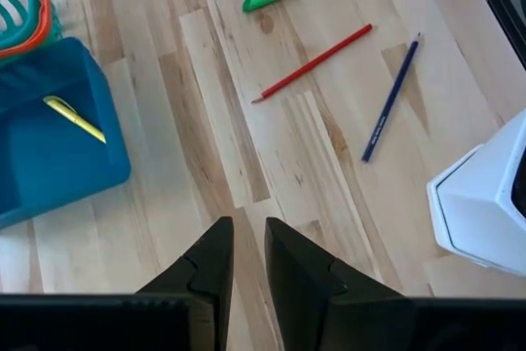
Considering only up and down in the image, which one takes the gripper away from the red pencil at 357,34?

down

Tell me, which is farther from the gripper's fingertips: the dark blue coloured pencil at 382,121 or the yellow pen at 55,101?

yellow pen

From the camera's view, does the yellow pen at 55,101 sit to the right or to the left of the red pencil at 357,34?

left

